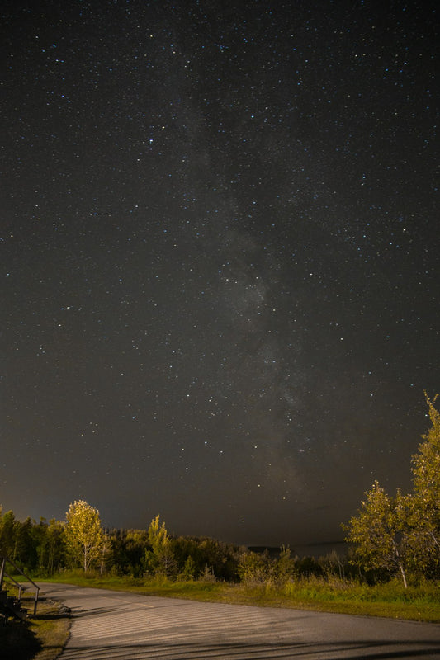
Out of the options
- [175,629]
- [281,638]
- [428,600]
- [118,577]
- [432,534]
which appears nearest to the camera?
[281,638]

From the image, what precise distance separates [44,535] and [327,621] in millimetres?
65784

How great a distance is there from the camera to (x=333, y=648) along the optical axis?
632 centimetres

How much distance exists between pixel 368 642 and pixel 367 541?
41.2 feet

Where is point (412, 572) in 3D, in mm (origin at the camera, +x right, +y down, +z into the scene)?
(7710, 9745, 15648)

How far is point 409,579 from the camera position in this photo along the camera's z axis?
51.3 feet

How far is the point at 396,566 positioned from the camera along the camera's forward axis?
1642 cm

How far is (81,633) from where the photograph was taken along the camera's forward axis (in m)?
10.3

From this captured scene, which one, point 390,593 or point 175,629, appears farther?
point 390,593

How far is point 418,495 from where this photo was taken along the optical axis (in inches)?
645

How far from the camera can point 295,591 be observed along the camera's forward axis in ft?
50.6

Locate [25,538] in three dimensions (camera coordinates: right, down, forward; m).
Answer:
(-32.25, 34.51, 64.62)

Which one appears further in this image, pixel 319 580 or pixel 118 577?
pixel 118 577

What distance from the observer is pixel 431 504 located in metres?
15.5

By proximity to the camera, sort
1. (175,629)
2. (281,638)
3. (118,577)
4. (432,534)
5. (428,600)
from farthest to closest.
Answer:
(118,577) > (432,534) > (428,600) > (175,629) > (281,638)

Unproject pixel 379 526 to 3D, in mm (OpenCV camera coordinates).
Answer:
(7238, 8944, 17734)

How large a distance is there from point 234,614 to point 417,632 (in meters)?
5.48

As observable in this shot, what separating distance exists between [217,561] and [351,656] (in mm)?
78778

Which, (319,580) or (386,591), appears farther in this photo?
(319,580)

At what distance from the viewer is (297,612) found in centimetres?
1052

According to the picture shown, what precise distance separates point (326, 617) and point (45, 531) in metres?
65.9

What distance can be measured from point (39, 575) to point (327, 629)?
161ft

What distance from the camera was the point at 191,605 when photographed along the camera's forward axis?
1401 cm
